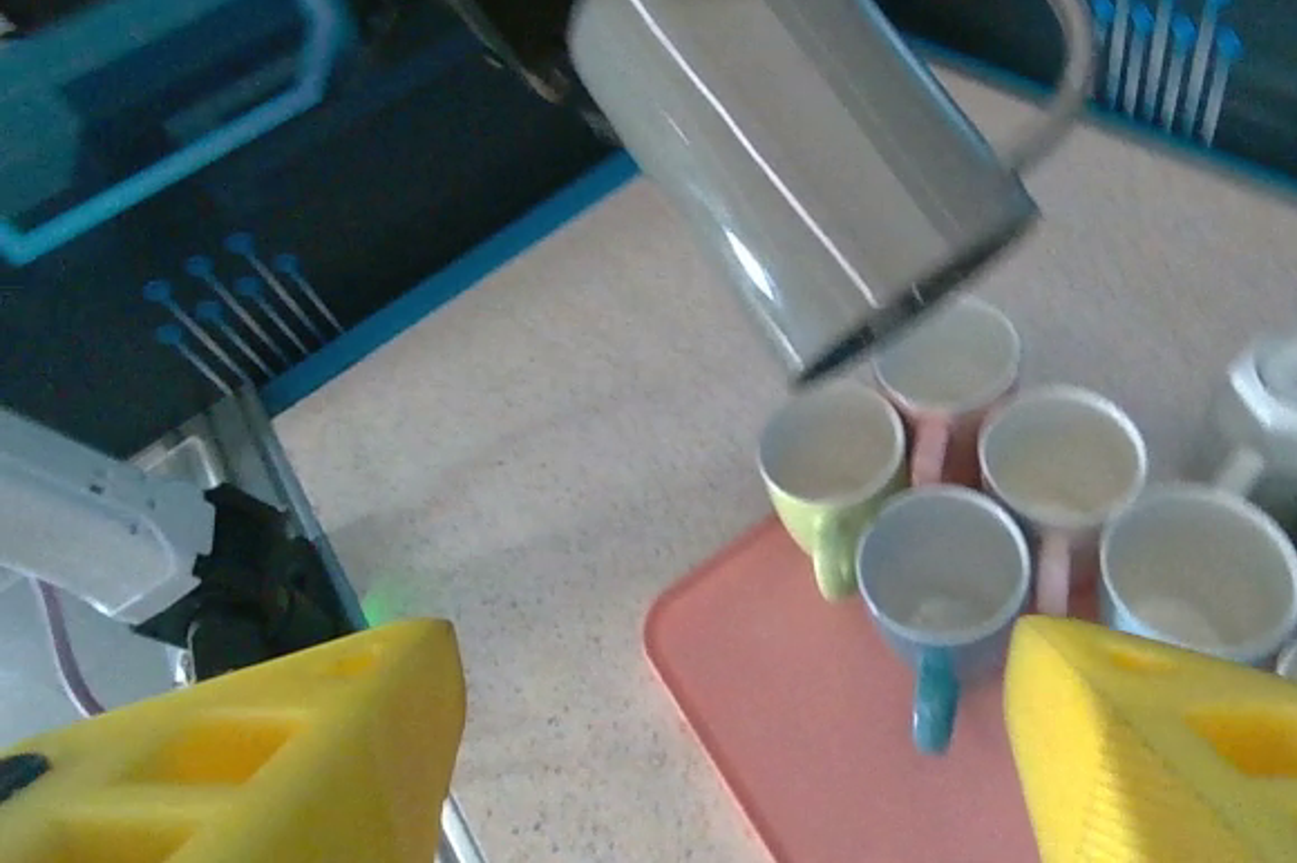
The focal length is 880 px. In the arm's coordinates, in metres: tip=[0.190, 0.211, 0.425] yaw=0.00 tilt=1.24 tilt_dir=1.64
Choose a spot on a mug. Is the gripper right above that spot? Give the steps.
Mug: at (797, 162)
Going straight down, the gripper lands: below the picture
Offset right in the picture ≈ 0.011 m
Offset up in the picture ≈ 0.132 m
Picture right, in the arm's axes = (cos(yaw), sin(yaw)) = (cos(0.00), sin(0.00)) = (1.000, 0.000)
Picture up, in the arm's axes = (-sin(yaw), cos(yaw)) = (0.000, 1.000)
Move = offset right · picture right + offset up · picture up = 0.011 · (1.000, 0.000) + 0.132 · (0.000, 1.000) = (0.011, 0.132) m
New position = tip + move = (0.190, 0.211) + (0.011, 0.132) = (0.201, 0.343) m
Length of the move = √(0.011² + 0.132²) = 0.132 m
Lined up (within 0.02 m)? 0.132 ≥ 0.02, so no
